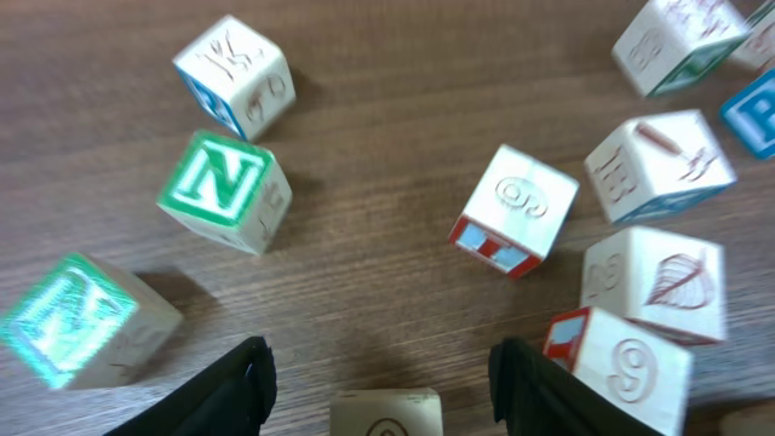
If I tell a helper to swap the green-lettered cube at pixel (224,194) with the pale wooden cube at pixel (631,365), in which direction would they carry the pale wooden cube at pixel (631,365) across the image, left or right?
Answer: left
With pixel columns counted from the left edge, is the centre column minus the pale wooden cube at pixel (631,365)'s column negative or positive?
Answer: negative
